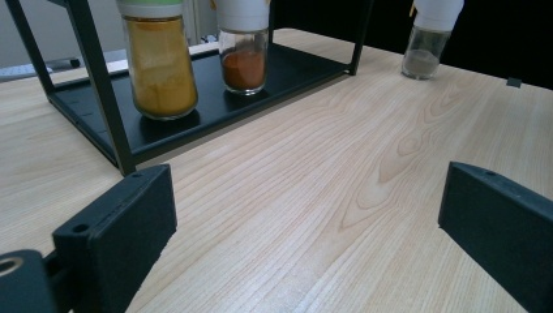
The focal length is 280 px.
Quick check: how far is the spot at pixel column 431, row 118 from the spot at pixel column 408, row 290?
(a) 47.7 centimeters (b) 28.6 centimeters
b
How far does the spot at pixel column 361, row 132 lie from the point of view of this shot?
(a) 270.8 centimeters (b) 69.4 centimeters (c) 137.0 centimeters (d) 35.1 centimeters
d
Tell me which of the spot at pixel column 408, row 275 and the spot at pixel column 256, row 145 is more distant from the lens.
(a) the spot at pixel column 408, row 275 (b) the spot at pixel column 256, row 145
b
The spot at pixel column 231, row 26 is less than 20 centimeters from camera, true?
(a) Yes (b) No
b
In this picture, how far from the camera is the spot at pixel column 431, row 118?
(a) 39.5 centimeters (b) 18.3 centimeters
a
